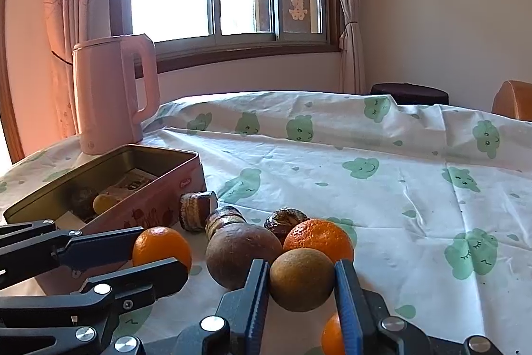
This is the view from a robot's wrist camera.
> How wide does the brownish-green round fruit seen at x=302, y=277 measure?
0.025 meters
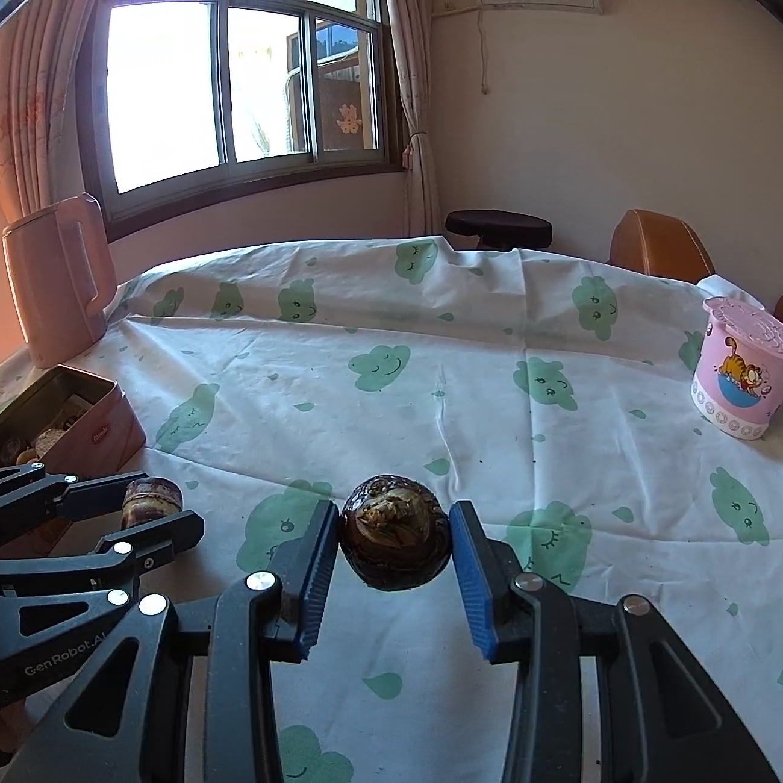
> How wide does the dark brown round fruit seen at x=394, y=528 measure?
0.034 meters
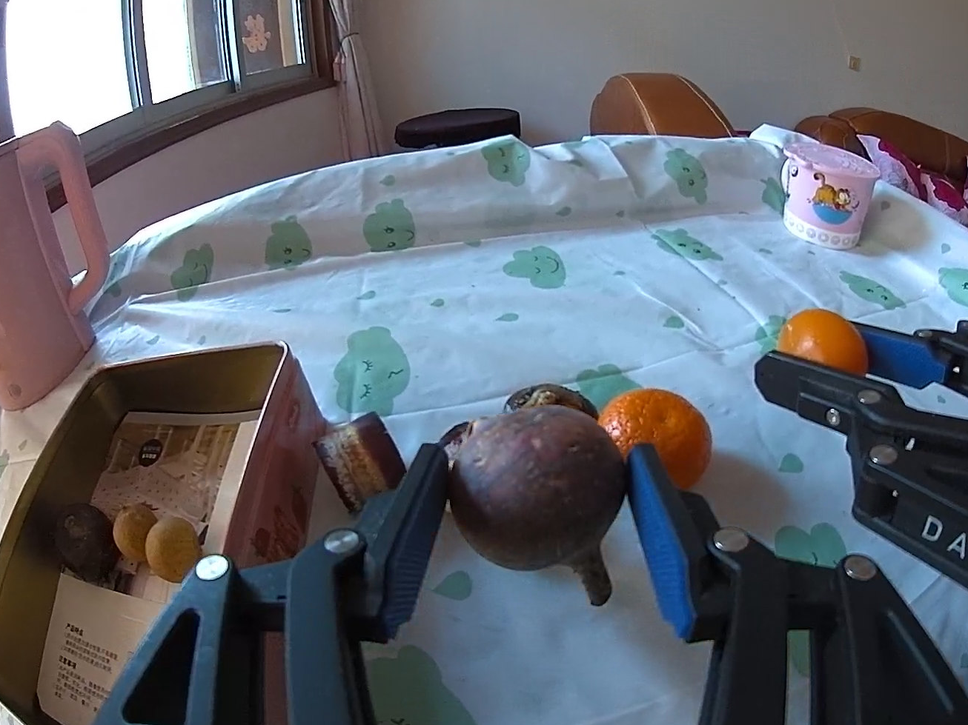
> How wide does the dark round fruit seen at x=539, y=479 measure?
0.043 meters
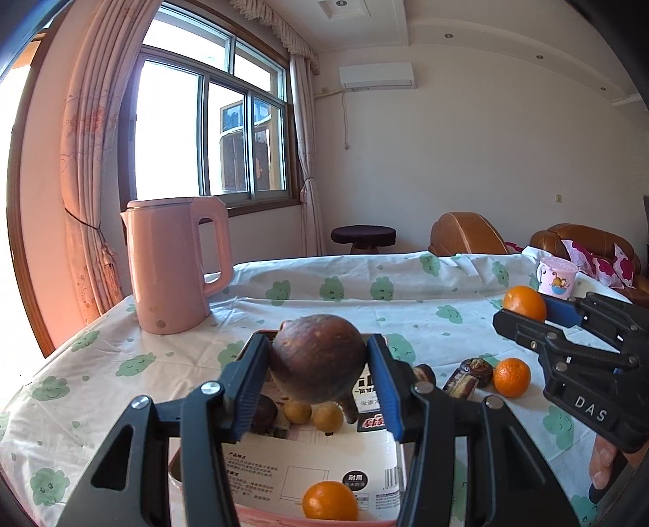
> How wide does the large purple-brown fruit seen at x=319, y=354 measure?
0.043 meters
